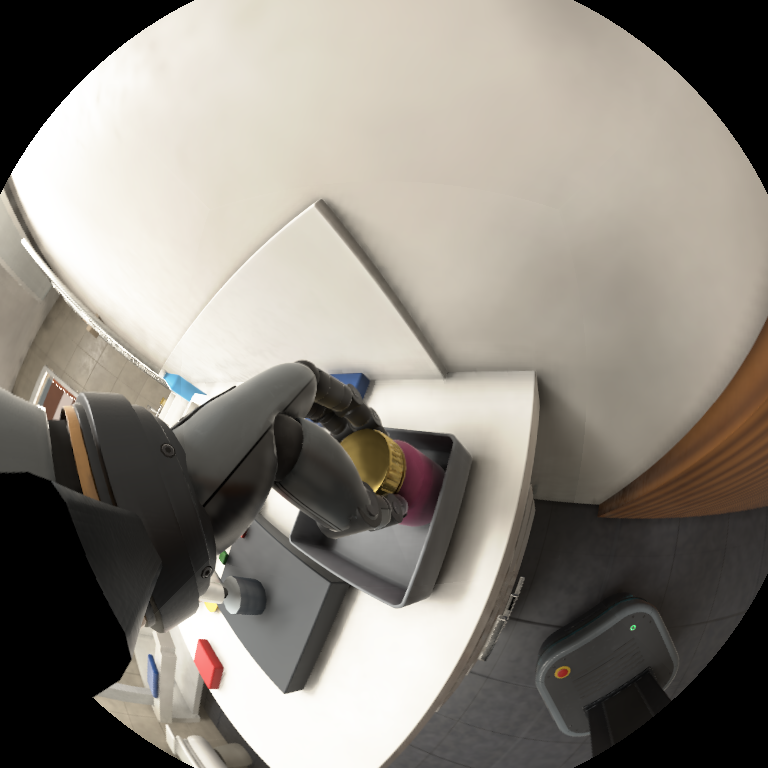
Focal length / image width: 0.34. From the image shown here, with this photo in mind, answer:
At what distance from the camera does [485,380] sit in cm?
25.6

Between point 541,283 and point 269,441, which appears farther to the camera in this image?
point 541,283

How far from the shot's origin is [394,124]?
3.43 inches

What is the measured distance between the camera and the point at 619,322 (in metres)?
0.135

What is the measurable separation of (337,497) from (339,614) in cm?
21.9

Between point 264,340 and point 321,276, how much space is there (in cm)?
20.4

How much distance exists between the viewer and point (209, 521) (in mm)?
46

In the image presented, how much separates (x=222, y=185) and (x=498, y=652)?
138.0 cm

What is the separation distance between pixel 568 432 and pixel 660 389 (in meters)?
0.163

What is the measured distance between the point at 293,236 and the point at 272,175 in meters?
0.054

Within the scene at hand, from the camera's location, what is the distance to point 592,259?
111mm

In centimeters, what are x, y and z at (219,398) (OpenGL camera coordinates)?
(-5.6, -0.5, -7.6)

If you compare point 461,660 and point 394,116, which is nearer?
point 394,116

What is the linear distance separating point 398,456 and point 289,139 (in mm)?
220

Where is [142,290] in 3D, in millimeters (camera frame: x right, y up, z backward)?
(-551, 213, -377)

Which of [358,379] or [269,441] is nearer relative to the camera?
[269,441]

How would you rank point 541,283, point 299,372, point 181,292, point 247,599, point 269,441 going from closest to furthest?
point 269,441 → point 299,372 → point 541,283 → point 247,599 → point 181,292

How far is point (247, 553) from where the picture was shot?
0.258 meters

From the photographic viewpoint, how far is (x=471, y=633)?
0.415ft

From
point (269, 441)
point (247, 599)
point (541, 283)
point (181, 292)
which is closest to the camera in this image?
point (269, 441)

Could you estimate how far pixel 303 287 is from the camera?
22.4cm

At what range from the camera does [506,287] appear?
0.162 meters

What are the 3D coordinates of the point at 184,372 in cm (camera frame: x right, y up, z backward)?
(-102.6, 5.9, -105.2)
